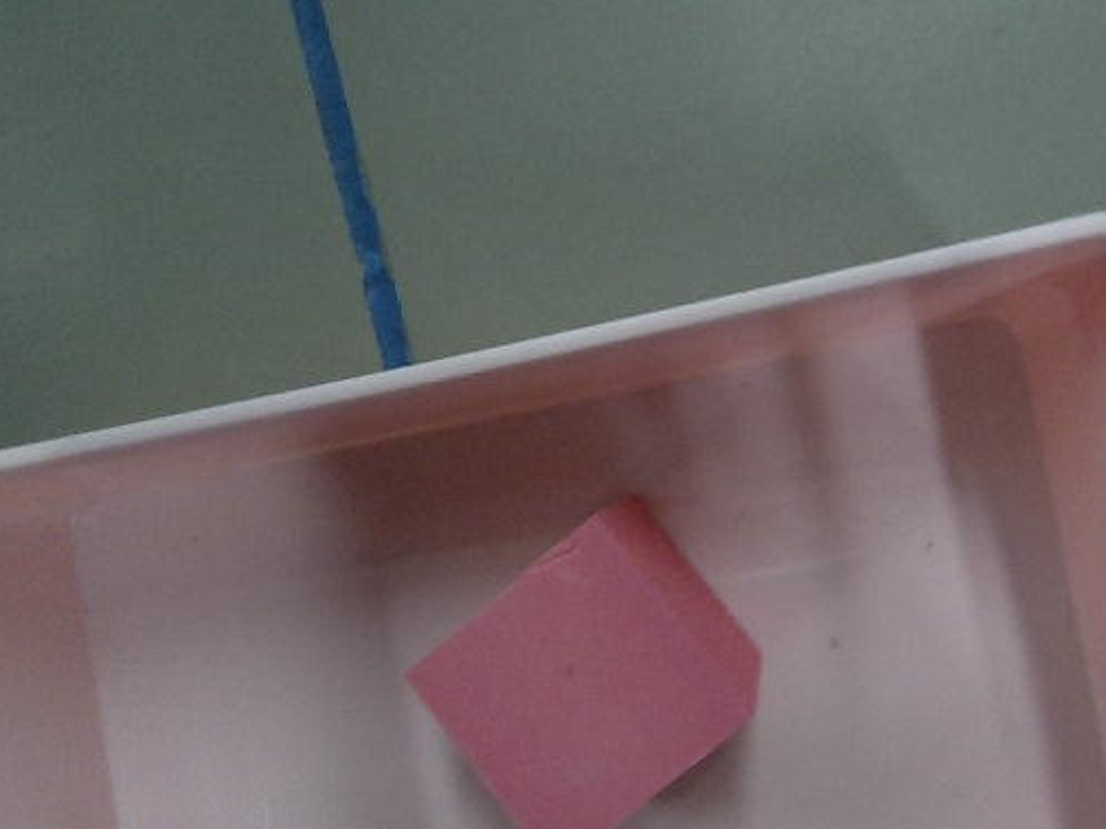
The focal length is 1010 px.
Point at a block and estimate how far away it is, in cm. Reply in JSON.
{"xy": [606, 672], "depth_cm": 24.7}
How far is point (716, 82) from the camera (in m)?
0.31
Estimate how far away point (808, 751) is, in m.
0.30
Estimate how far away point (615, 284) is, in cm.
31.5
